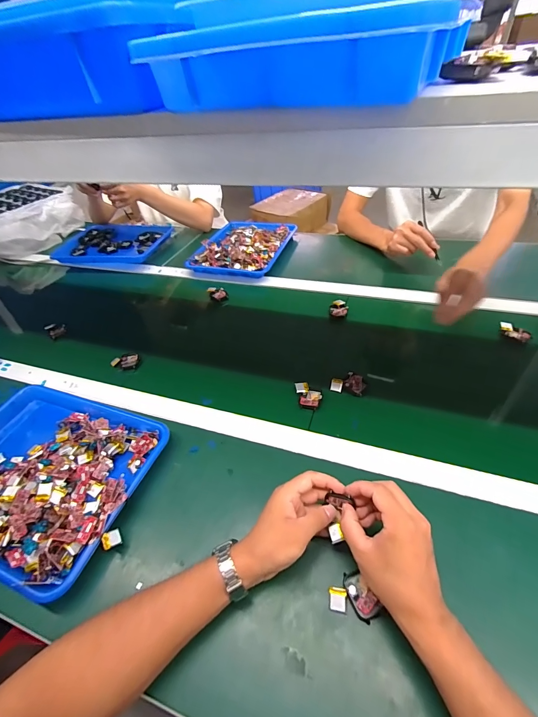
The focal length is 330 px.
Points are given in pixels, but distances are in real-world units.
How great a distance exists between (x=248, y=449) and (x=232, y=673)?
249mm

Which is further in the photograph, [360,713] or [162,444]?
[162,444]

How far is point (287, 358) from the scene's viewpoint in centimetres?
133.9

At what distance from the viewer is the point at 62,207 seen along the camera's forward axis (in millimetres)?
1137

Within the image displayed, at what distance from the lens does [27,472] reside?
0.478 meters

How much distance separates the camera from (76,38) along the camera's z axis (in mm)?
244

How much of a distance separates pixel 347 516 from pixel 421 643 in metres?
0.115

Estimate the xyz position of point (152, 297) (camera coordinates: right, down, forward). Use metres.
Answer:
(-0.427, -0.223, 1.214)

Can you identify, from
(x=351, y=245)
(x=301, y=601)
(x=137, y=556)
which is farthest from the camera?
(x=351, y=245)

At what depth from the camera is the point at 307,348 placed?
132.9 centimetres

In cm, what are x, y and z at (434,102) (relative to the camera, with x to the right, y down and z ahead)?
(10.9, -16.8, 21.7)

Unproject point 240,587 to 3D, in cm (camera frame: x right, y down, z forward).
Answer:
(-2.9, 23.6, 34.1)

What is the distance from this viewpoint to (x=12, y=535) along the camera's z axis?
41.9cm

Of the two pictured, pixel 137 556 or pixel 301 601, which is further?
pixel 137 556

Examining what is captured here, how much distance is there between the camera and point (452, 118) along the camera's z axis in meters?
0.220

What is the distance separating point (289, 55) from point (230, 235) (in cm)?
83.9

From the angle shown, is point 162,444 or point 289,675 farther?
point 162,444

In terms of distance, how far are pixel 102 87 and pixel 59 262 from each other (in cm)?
89.4

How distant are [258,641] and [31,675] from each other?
8.06 inches

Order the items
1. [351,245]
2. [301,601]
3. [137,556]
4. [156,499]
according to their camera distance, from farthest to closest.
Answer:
[351,245] > [156,499] > [137,556] > [301,601]

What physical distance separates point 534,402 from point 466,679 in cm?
69.2

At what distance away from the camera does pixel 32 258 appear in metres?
1.074

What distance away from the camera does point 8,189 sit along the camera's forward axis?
3.810 feet
